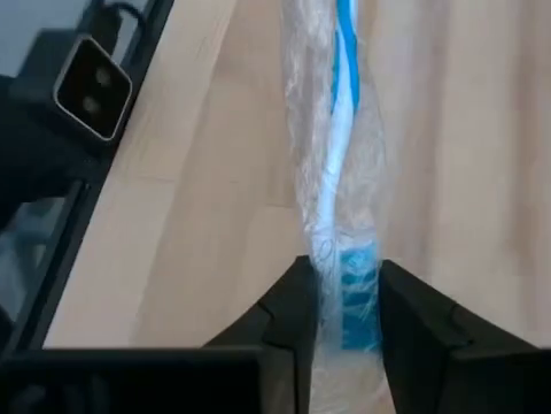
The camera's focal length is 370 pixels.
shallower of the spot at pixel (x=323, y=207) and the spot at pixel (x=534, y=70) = The spot at pixel (x=323, y=207).
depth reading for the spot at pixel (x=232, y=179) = 8.0 inches.
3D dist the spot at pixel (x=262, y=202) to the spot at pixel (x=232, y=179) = 0.9 inches.
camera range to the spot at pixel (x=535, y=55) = 7.7 inches.
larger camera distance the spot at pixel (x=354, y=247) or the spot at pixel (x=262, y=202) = The spot at pixel (x=262, y=202).
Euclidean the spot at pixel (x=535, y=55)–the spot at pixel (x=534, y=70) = 0.4 inches.
